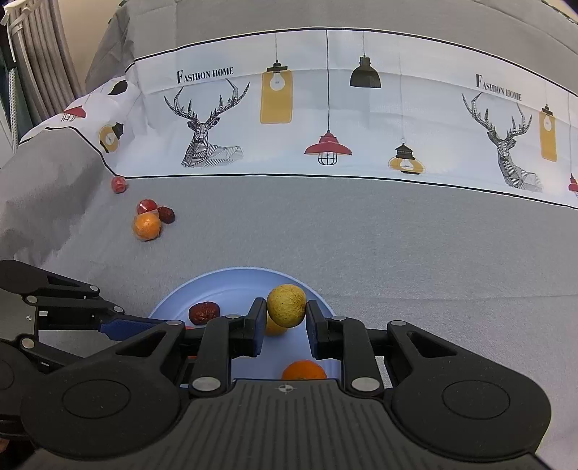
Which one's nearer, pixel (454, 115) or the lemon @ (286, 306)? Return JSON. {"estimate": "lemon @ (286, 306)"}
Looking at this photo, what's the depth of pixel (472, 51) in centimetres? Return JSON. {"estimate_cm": 33.6}
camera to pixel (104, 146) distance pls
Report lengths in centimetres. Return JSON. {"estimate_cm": 43.0}
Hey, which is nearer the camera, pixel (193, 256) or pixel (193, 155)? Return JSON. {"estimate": "pixel (193, 256)"}
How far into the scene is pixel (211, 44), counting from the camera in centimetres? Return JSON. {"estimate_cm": 42.8}
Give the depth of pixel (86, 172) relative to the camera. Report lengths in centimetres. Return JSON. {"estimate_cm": 39.1}
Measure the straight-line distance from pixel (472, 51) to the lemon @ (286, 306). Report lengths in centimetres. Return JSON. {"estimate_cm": 58.5}
